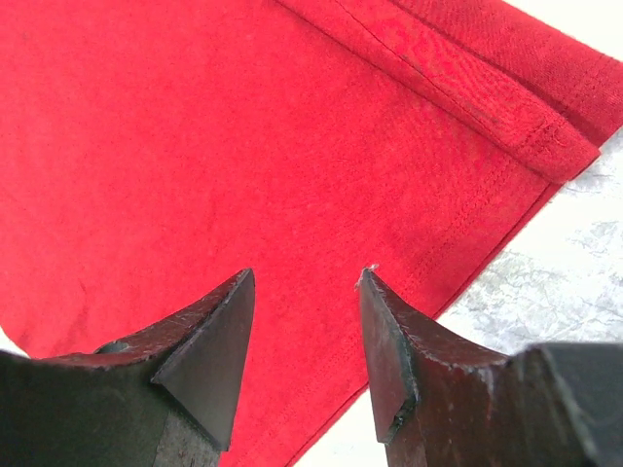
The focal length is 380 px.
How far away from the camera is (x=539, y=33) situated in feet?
0.58

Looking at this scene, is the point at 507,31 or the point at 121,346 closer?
the point at 121,346

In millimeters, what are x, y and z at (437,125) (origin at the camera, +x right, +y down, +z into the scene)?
(62, -55, 198)

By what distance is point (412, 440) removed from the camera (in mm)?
67

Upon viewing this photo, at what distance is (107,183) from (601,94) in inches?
11.90

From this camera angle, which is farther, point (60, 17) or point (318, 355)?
point (60, 17)

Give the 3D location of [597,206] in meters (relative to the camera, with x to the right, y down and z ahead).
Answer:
(0.133, -0.012, 0.181)

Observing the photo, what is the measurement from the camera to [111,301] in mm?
291

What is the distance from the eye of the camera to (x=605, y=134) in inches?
6.75

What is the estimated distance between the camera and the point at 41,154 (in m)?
0.30

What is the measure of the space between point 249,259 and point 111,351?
0.17 metres

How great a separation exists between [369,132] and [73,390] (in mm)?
189

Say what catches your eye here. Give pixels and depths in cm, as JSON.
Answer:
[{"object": "hem", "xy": [506, 127], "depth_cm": 17.9}]

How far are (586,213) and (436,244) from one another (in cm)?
7.2

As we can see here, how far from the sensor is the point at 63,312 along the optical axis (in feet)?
1.02

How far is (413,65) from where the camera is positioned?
0.633 feet

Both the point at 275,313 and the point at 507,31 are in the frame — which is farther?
the point at 275,313

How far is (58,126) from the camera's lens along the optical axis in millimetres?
288
